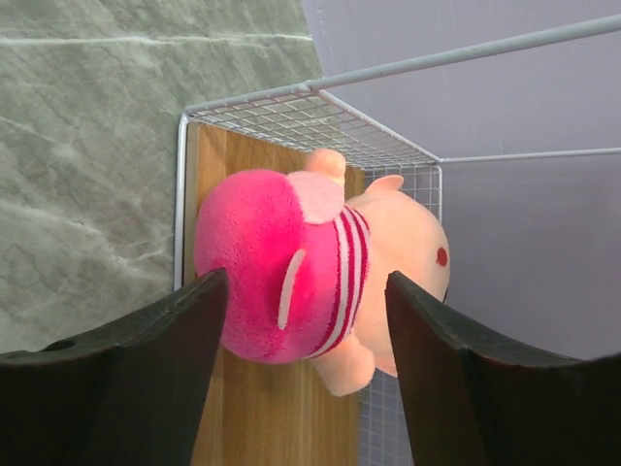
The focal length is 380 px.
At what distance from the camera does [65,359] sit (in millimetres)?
60

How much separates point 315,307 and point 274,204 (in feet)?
0.14

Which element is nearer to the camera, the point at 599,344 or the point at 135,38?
the point at 135,38

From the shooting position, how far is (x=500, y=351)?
0.232 feet

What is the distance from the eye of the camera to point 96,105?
163mm

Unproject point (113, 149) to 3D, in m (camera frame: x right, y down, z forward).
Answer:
(-0.092, -0.037, 0.170)

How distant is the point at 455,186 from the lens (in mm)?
335

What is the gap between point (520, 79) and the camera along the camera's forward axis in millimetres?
263

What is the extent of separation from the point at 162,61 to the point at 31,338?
137mm

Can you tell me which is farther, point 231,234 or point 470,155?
point 470,155

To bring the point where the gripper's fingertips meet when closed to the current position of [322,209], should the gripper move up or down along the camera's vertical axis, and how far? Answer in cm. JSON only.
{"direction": "up", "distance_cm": 2.7}

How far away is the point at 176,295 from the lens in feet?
0.36

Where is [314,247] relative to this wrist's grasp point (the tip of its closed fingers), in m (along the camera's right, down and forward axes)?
(0.004, -0.012, -0.001)

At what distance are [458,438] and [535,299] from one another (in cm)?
35.6

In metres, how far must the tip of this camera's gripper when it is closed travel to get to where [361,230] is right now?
0.03

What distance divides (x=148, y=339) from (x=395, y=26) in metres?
0.28

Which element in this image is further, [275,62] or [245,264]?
[275,62]

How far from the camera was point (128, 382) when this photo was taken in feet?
0.24

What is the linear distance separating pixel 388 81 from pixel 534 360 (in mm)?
277

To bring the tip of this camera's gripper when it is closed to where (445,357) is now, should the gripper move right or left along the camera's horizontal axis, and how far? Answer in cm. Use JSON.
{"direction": "right", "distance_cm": 3.1}

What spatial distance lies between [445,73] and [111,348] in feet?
0.93

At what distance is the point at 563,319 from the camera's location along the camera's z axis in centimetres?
37.0

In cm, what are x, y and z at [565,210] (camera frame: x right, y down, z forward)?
(20.3, -1.7, 31.1)

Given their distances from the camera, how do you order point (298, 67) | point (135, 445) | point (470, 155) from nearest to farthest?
1. point (135, 445)
2. point (298, 67)
3. point (470, 155)

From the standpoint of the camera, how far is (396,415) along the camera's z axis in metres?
0.38

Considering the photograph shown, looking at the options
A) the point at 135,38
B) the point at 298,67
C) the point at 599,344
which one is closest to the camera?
the point at 135,38

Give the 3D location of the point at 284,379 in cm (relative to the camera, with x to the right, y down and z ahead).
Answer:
(-2.2, 10.0, 25.7)
